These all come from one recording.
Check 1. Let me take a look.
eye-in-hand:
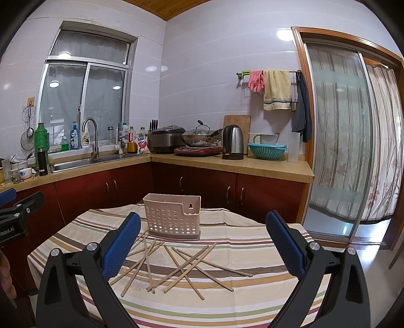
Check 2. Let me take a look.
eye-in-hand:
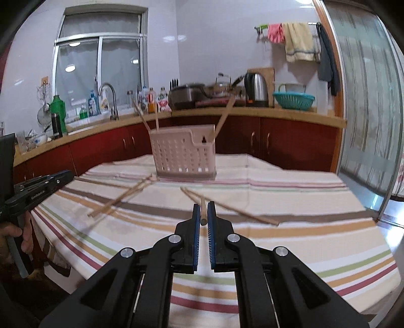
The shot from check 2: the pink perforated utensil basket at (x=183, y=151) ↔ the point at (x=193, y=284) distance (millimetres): 323
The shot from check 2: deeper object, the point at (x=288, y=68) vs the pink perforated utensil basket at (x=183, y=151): point at (x=288, y=68)
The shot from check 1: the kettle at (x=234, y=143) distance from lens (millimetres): 977
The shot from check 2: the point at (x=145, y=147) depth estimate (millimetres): 1042
